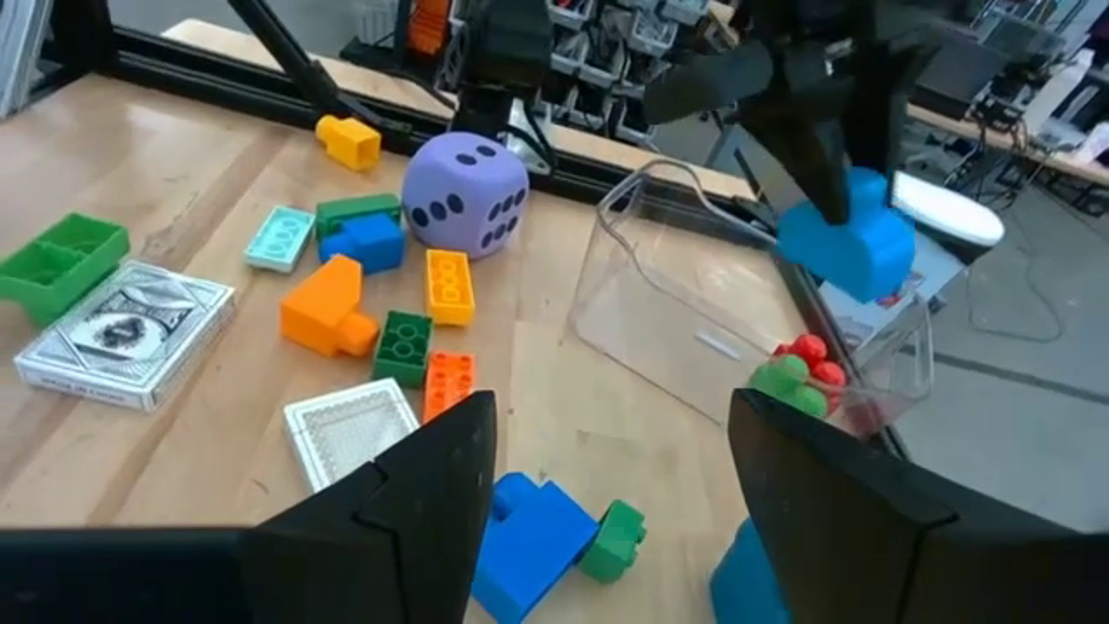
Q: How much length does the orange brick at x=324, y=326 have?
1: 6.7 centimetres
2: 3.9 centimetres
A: 1
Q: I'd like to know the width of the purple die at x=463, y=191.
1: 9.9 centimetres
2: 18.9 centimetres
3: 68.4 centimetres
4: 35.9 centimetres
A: 1
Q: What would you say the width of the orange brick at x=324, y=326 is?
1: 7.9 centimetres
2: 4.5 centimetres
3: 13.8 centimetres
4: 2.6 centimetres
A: 2
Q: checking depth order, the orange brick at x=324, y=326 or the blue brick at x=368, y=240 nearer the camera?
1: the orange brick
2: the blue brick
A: 1
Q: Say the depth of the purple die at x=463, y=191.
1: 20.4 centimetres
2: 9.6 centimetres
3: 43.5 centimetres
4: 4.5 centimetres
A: 3
